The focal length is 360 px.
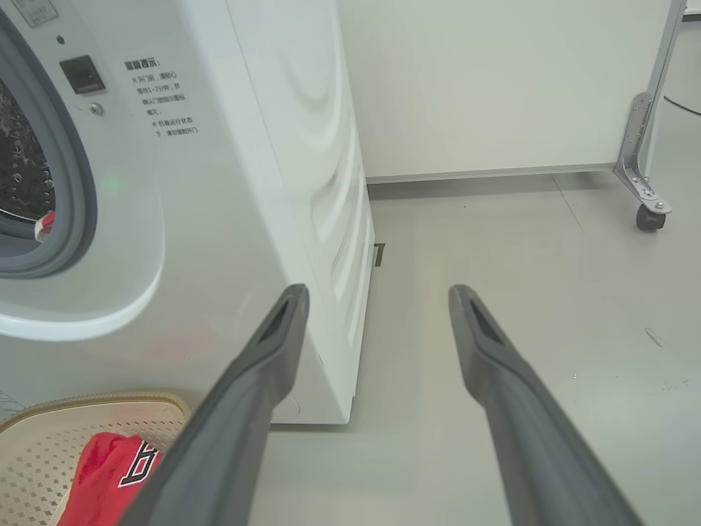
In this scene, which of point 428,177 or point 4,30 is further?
point 428,177

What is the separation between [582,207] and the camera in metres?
0.76

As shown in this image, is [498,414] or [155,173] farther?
[155,173]

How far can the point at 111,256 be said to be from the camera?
31.6cm

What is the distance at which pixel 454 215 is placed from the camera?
0.82 meters

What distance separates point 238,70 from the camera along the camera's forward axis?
234 millimetres

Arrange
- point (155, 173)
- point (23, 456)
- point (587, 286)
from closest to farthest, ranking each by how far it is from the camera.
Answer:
point (155, 173) → point (23, 456) → point (587, 286)

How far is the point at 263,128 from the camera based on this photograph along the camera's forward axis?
26.6cm

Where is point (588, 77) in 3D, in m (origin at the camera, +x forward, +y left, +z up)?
(0.658, -0.434, 0.339)

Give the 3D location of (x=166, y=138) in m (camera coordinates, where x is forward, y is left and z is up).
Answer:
(0.226, 0.113, 0.076)

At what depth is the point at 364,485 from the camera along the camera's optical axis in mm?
407

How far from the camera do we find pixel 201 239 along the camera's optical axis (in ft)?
0.88

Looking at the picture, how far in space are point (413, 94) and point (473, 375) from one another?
2.410 ft

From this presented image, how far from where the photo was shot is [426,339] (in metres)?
0.56

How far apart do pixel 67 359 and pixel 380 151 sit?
25.94 inches

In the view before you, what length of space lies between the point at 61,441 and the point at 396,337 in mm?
464

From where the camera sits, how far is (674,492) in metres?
0.34

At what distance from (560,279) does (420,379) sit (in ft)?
1.04

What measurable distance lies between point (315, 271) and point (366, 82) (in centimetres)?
51.5

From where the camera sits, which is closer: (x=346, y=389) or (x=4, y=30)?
(x=4, y=30)

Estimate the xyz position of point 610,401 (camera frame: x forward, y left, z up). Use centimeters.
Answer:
(43.2, -33.1, -17.6)

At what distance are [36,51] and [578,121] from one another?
0.81 meters

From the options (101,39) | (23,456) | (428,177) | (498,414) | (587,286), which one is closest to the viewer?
(498,414)
